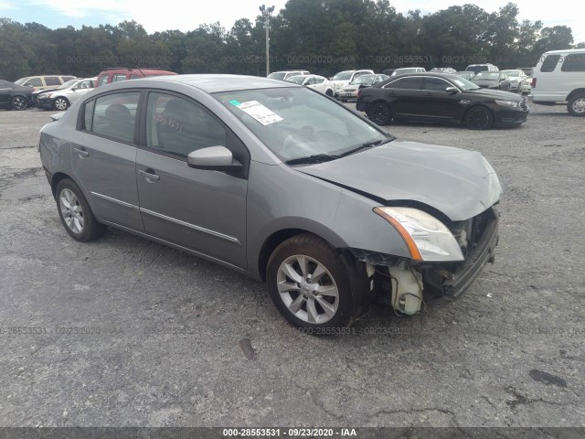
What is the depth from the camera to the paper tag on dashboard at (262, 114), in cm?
335.9
